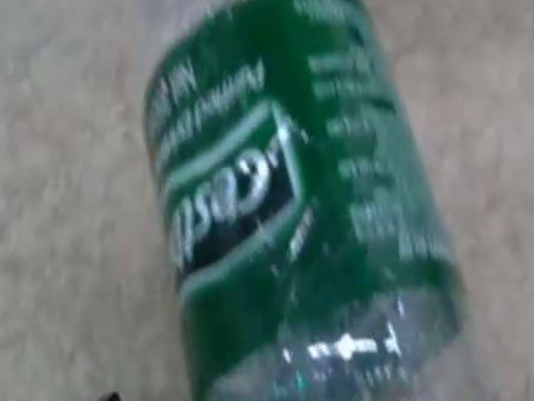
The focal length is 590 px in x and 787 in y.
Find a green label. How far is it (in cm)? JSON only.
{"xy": [300, 215], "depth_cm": 10.0}
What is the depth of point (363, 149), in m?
0.104
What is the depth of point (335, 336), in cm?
9.9
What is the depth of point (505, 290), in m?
0.169
